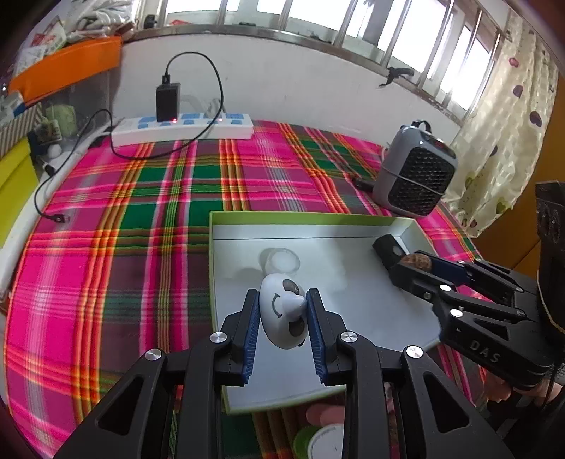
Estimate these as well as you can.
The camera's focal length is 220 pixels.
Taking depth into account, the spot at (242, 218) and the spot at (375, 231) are 154 millimeters apart.
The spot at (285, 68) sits 377 millimeters from the camera.
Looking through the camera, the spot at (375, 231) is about 238 millimeters away.
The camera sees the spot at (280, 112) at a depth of 460 millimeters.
